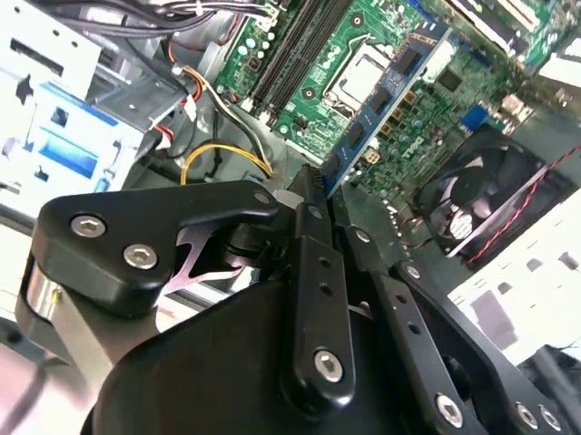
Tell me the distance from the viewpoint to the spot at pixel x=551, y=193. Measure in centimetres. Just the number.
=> 23.5
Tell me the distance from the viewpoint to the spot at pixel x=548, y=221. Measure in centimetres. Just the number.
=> 23.3
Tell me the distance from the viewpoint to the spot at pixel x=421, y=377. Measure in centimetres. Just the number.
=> 7.1
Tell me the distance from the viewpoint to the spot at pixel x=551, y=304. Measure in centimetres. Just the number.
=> 49.2
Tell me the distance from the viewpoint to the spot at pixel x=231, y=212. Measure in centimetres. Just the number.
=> 10.3
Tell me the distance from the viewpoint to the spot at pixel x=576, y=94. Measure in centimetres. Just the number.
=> 27.6
